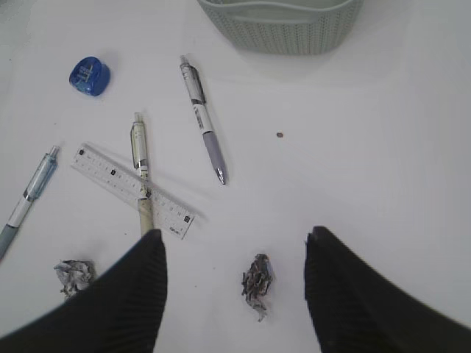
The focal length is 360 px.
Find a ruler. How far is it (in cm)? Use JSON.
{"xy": [174, 217], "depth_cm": 33.9}
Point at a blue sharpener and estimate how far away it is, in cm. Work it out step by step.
Location: (89, 77)
Edge pixels: (76, 65), (104, 87)
Span in the image = √((104 - 76)² + (87 - 65)²) = 36 px
Real span ≈ 3.8 cm
Distance from the camera = focal length × real span / span in the image = 360 × 3.8 / 36 = 38.0 cm
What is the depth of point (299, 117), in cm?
35.3
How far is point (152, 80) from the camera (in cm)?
39.8
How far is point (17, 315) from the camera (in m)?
0.37
